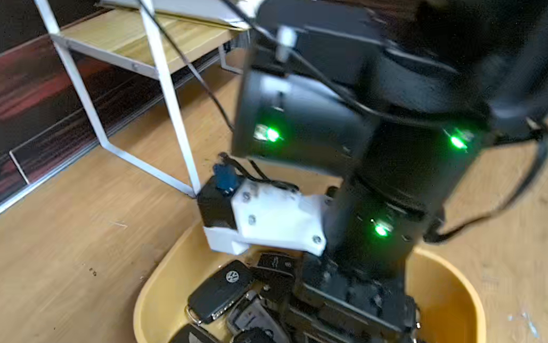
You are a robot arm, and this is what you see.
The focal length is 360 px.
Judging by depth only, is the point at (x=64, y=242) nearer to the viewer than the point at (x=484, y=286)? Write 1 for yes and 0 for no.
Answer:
0
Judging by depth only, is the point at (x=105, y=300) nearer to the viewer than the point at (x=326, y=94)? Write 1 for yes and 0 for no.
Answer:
0
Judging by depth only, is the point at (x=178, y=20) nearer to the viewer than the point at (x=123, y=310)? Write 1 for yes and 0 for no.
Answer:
0
